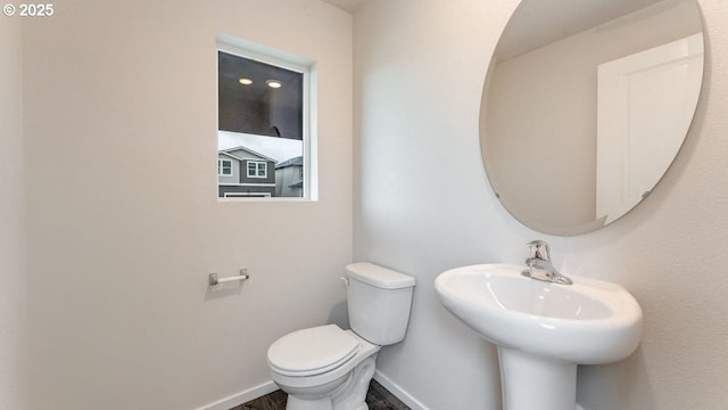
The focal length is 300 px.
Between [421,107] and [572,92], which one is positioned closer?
[572,92]

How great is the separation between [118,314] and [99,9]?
1333mm

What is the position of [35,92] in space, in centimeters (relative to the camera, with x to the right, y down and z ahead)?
(-128, -44, 115)

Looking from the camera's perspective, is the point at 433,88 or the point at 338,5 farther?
the point at 338,5

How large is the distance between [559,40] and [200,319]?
6.54ft

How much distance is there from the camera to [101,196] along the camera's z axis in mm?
1290

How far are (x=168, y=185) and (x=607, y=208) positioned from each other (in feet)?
5.85

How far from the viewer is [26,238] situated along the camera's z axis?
1.15 metres

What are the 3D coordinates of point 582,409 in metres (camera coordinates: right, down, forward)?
(0.72, 0.68, 0.98)

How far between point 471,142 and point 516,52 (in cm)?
37

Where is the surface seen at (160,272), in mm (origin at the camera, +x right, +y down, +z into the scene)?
(-979, 326, 1428)

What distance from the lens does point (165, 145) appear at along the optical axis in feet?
4.66

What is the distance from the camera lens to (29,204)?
3.77ft

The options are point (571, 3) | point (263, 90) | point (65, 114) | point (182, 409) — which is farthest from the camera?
point (263, 90)

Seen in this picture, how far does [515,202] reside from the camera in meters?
1.15

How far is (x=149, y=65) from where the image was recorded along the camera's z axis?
4.50 ft

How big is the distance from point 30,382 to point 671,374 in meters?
2.20

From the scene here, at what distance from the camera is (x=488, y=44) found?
1216 millimetres

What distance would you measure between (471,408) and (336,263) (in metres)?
1.08

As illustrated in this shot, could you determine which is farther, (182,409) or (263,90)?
(263,90)

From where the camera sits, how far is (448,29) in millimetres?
1364

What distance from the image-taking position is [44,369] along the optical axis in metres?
1.20

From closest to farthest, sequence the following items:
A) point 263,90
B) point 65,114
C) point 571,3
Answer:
point 571,3, point 65,114, point 263,90
